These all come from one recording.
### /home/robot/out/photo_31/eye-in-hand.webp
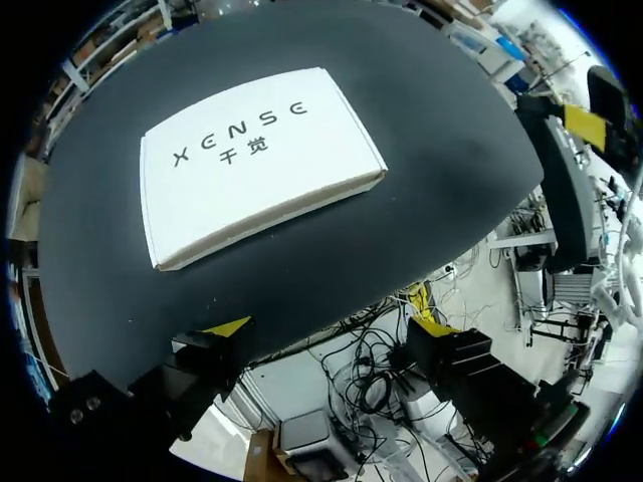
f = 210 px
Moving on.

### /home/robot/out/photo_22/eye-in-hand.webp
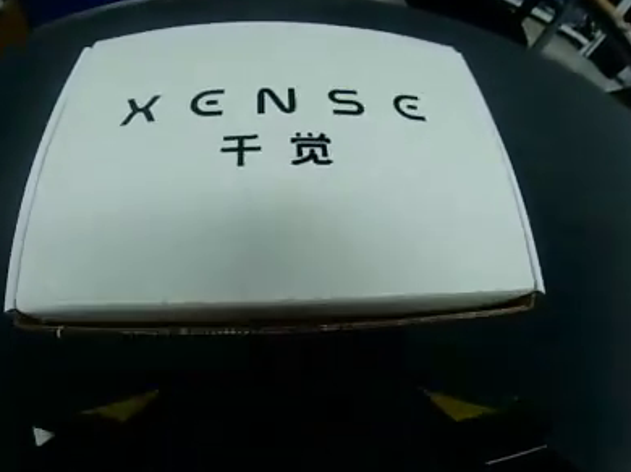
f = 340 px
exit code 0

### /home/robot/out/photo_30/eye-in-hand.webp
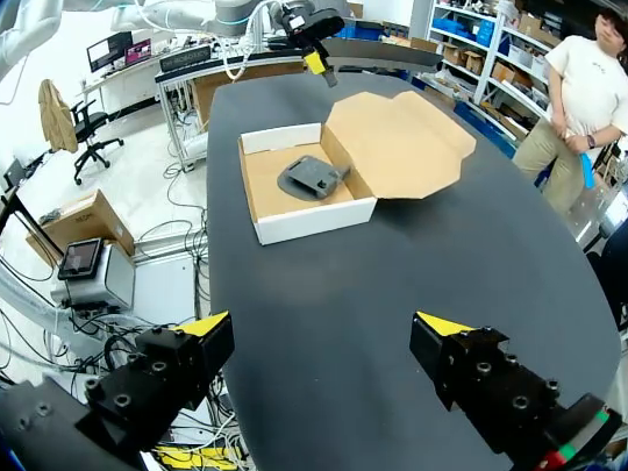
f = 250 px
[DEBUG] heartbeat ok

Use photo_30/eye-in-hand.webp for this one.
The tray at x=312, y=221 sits 277 mm from the camera.
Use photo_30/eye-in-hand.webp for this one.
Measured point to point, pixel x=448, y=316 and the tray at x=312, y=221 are 189 mm apart.
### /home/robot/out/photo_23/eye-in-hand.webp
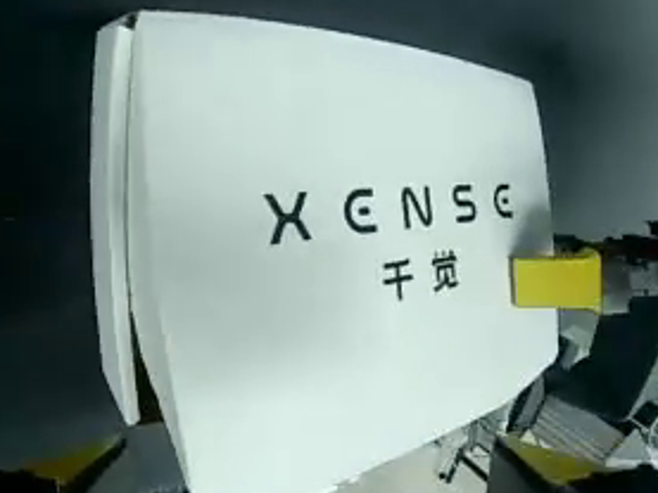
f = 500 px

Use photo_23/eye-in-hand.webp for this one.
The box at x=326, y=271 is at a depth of 150 mm.
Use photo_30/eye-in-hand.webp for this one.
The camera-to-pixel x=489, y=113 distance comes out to 1929 mm.
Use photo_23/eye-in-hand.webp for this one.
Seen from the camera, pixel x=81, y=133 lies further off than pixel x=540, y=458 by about 70 mm.
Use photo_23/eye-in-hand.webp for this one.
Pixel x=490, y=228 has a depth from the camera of 201 mm.
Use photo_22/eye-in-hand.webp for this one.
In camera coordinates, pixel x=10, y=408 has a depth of 101 mm.
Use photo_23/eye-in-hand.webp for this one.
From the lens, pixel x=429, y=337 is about 178 mm away.
